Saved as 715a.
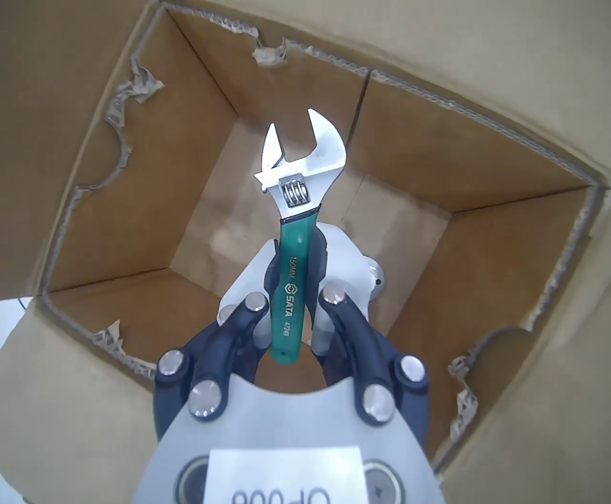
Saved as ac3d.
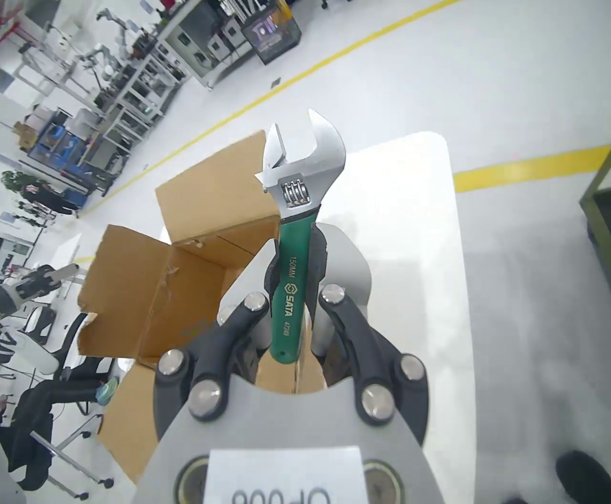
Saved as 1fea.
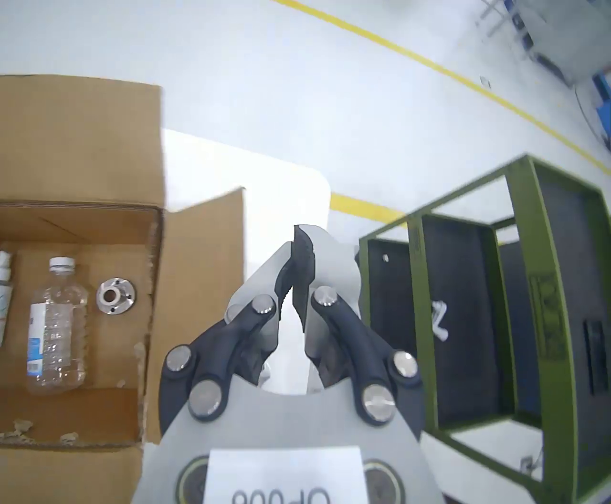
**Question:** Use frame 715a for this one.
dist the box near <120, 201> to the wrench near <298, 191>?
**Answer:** 6.8 in

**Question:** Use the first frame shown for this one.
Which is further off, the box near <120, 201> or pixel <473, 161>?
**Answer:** The box near <120, 201>

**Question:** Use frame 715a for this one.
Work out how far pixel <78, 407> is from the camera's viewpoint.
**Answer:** 5.4 in

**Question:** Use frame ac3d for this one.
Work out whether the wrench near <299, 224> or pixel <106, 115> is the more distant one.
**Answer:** Pixel <106, 115>

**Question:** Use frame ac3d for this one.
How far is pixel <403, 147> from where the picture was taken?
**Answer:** 17.0 in

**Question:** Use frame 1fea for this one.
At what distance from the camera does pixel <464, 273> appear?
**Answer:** 30.5 in

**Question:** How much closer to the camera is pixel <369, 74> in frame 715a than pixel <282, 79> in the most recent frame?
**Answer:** 47.6 in

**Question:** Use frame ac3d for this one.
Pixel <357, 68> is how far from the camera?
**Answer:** 62.8 in

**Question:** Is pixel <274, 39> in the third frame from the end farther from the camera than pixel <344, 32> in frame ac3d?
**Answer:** No

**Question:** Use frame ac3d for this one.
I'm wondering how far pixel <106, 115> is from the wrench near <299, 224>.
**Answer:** 227.8 in

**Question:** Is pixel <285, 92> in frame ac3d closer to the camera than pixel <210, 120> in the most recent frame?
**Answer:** No

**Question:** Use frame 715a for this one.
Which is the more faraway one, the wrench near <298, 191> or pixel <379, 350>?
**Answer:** The wrench near <298, 191>

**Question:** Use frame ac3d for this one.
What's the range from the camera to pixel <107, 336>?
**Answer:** 14.7 in

